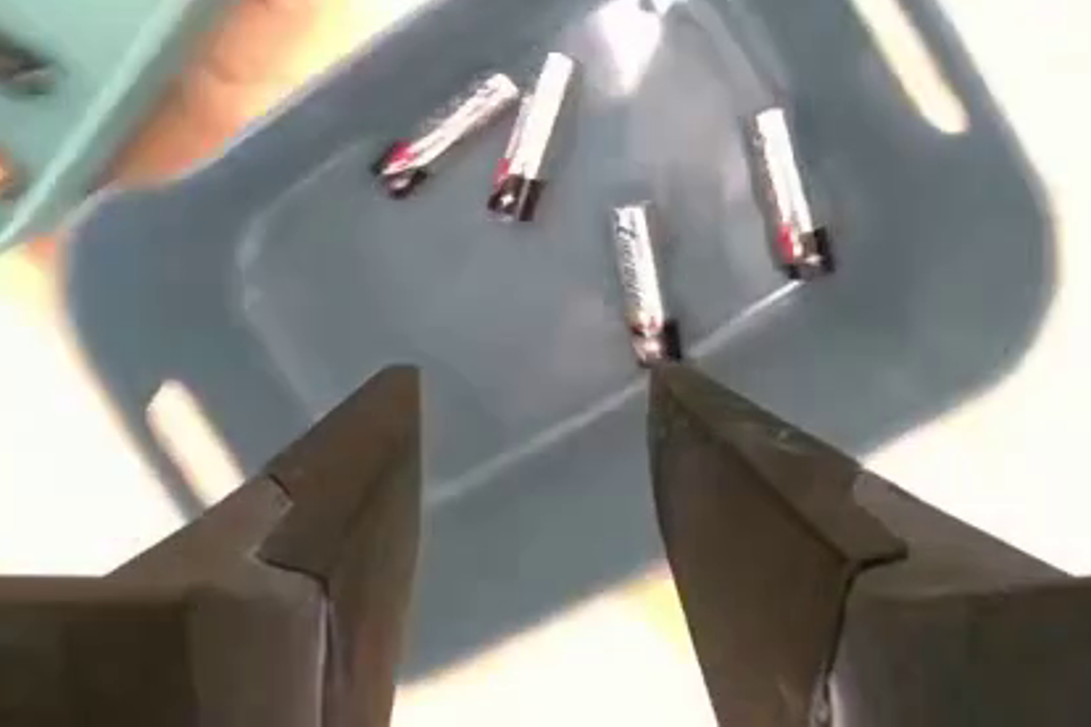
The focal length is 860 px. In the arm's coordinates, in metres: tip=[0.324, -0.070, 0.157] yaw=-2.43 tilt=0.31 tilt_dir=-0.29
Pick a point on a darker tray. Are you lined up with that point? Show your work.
Darker tray: at (910, 306)
Where the gripper would land: (566, 273)
Error right in the picture ≈ 0.085 m
Error up in the picture ≈ -0.002 m
Picture right, in the arm's axes = (cos(yaw), sin(yaw)) = (cos(-2.43), sin(-2.43)) = (-0.757, -0.653)
Picture up, in the arm's axes = (-sin(yaw), cos(yaw)) = (0.653, -0.757)
Move = error right · picture right + error up · picture up = 0.085 · (-0.757, -0.653) + (-0.002) · (0.653, -0.757) = (-0.066, -0.054) m
Goal = tip + move = (0.324, -0.070) + (-0.066, -0.054) = (0.258, -0.124) m
Length of the move = √((-0.066)² + (-0.054)²) = 0.085 m
Lined up (within 0.02 m)? 0.085 ≥ 0.02, so no
